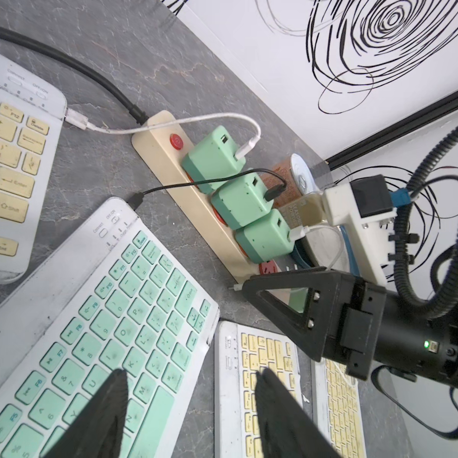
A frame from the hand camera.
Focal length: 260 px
If the gripper is at the image centre, which way, left or right, must it move in the image to get away from the power strip?
Right
If the power strip were dragged vertically to the bottom of the photo, would the bottom-right quarter contain it?
No
